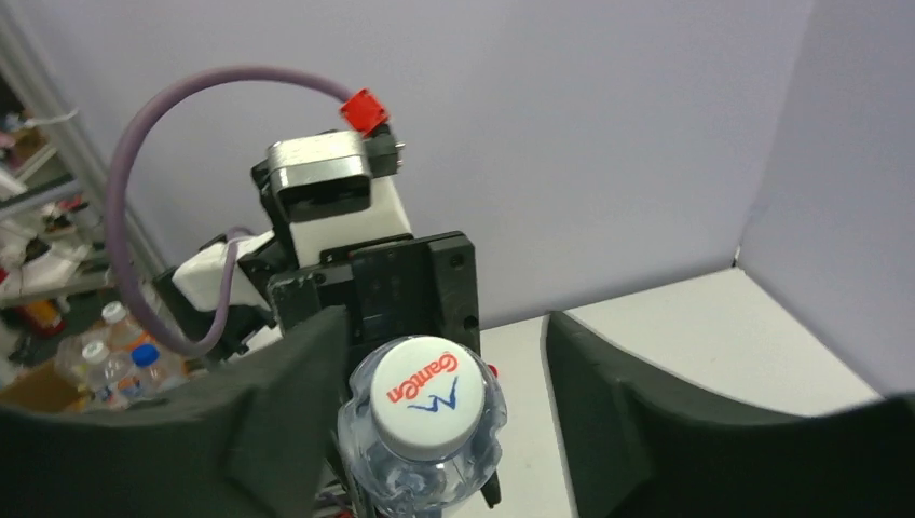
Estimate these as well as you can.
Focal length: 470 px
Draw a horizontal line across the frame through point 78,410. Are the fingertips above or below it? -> above
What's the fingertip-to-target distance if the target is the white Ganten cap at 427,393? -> ~3.0cm
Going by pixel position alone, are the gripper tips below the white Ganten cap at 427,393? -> no
